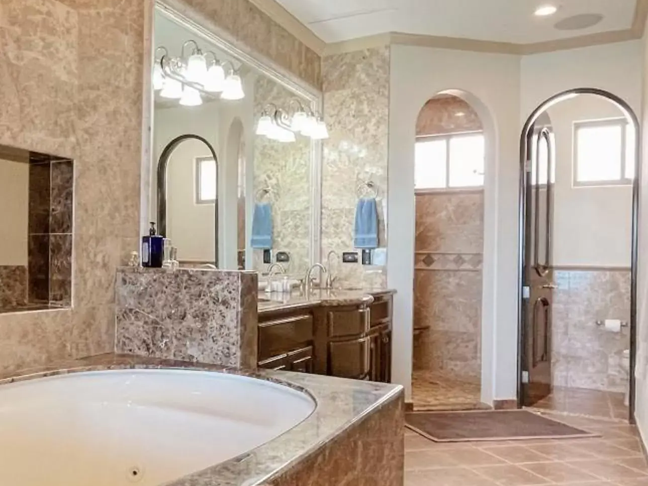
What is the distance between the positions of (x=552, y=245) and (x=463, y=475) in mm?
3238

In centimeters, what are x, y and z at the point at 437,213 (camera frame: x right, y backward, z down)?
(96, -654, -27)

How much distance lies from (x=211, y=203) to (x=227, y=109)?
55 cm

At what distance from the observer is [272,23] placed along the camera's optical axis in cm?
412

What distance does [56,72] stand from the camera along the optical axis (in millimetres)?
2266

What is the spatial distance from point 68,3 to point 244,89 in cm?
164

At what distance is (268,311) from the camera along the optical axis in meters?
3.01

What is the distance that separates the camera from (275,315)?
308cm

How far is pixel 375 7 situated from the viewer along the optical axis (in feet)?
14.0

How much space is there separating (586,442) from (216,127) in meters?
2.83

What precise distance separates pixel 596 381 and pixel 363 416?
15.9 feet

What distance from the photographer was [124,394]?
2.11 m

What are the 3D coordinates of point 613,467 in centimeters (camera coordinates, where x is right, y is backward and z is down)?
(141, -378, 116)

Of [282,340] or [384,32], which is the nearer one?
[282,340]

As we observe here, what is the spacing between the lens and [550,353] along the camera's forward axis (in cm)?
589

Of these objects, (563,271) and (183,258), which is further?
(563,271)

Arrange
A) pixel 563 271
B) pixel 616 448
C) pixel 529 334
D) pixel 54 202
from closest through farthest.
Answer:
pixel 54 202, pixel 616 448, pixel 529 334, pixel 563 271

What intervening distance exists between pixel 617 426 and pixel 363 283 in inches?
70.8

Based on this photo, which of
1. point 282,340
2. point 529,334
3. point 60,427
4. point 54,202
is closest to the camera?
point 60,427

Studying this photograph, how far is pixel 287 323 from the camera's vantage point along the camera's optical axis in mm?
3211

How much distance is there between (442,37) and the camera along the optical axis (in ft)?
16.1

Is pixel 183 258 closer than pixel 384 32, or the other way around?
pixel 183 258

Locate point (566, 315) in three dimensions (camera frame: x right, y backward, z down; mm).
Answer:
(1949, -6189, 626)
